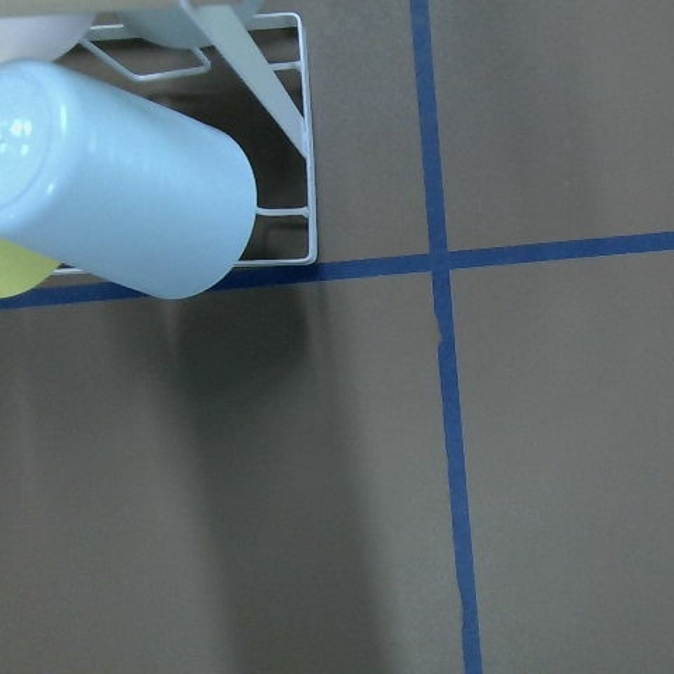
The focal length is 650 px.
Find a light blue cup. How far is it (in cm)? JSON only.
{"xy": [118, 177], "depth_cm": 20.6}
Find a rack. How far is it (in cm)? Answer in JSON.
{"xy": [304, 149], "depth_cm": 34.1}
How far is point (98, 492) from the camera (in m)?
0.358
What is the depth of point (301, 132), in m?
0.336
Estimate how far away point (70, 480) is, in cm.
35.8
